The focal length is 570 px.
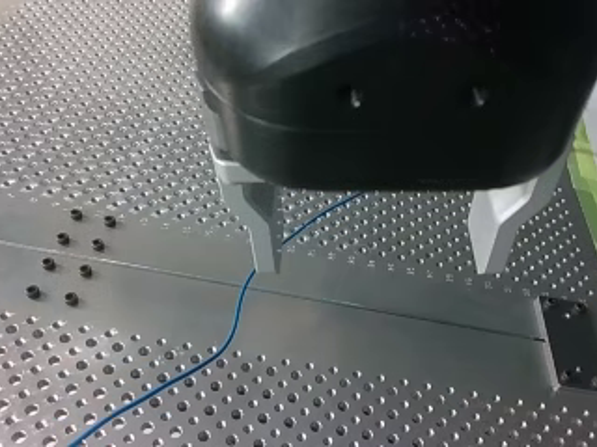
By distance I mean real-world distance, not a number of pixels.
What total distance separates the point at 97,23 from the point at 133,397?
0.540 meters

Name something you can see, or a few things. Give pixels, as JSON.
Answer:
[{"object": "blue cable", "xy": [236, 317]}]

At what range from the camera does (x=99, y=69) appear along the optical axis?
2.289ft

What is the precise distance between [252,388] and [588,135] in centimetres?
61.5

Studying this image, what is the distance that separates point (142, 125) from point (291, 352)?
321mm

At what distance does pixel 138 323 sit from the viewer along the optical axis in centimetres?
46.5

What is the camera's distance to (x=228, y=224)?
55.5cm

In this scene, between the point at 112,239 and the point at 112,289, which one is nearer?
the point at 112,289

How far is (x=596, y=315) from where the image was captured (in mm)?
544

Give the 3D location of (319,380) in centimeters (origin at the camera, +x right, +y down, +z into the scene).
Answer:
(1.7, 12.8, 45.7)

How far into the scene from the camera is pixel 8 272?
18.92 inches

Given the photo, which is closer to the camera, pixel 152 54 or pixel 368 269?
pixel 368 269

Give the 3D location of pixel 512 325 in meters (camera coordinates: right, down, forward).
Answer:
(0.201, 0.096, 0.521)

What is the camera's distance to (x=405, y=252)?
0.567 m

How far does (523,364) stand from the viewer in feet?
1.617

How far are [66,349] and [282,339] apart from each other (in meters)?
0.166

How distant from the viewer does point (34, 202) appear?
1.768ft

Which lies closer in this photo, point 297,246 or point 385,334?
point 385,334
